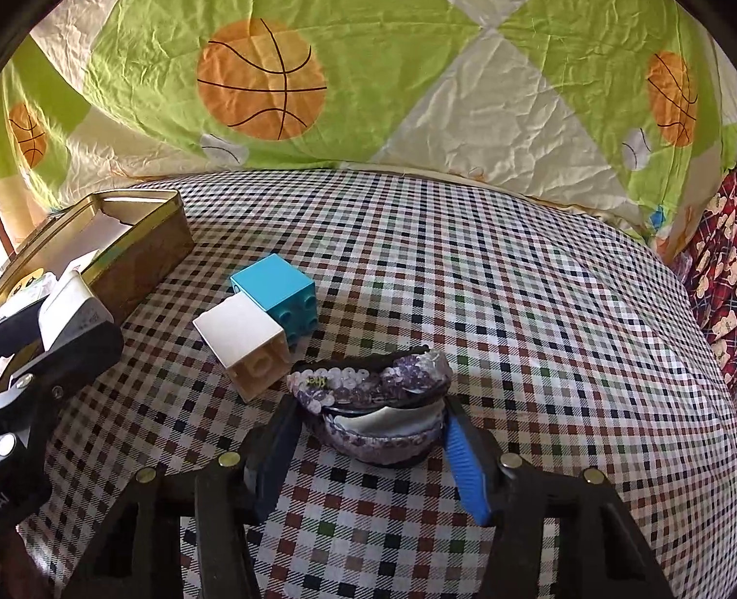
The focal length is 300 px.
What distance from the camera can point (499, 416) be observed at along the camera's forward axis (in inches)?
5.21

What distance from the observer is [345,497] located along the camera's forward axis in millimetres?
102

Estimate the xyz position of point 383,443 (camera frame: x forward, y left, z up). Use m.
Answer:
(0.093, -0.005, -0.049)

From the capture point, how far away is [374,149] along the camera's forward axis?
314 millimetres

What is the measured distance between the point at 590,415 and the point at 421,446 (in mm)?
118

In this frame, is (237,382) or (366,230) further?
(366,230)

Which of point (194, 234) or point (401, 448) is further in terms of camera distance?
point (194, 234)

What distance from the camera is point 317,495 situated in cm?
10.1

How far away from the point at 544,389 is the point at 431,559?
0.364 ft

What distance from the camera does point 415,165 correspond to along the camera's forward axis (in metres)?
0.328

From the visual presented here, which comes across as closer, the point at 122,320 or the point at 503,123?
the point at 122,320

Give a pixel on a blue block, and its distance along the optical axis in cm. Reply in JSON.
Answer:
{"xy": [277, 290], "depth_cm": 14.4}

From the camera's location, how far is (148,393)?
12.5 centimetres

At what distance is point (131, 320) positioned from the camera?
16.0cm

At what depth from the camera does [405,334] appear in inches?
6.66

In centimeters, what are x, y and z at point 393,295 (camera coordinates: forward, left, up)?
(19.1, -1.6, 0.2)

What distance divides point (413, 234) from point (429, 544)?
8.79 inches

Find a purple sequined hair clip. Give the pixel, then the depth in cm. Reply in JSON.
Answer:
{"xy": [372, 393], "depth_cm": 10.8}

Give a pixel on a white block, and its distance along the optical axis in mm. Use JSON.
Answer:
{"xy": [243, 344], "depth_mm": 118}

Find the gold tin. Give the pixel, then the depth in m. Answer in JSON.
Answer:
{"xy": [136, 242], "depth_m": 0.156}

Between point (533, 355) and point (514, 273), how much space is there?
84 millimetres
